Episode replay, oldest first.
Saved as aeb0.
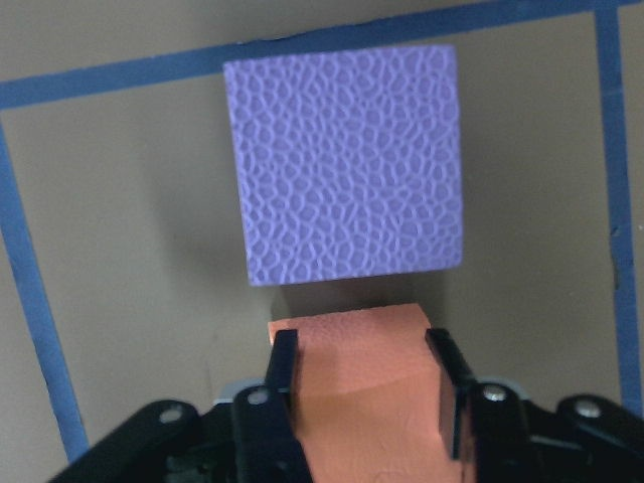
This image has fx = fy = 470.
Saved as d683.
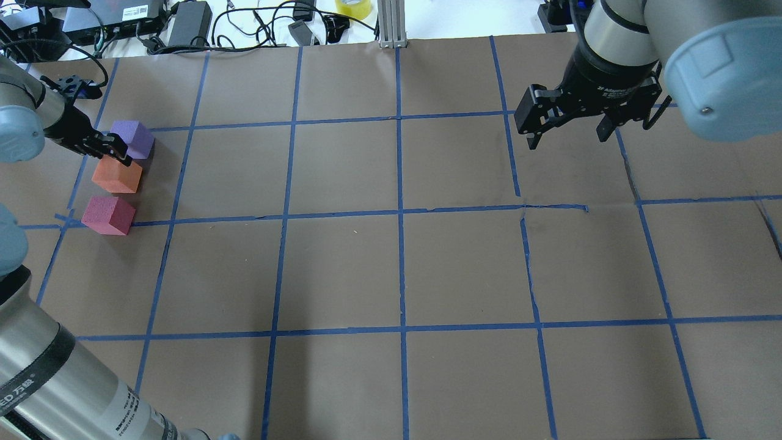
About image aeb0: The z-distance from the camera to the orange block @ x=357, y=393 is 13.2 centimeters.
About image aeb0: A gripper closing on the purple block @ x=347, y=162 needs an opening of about 5.9 centimeters.
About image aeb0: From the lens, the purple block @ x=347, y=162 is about 12.3 centimeters away.
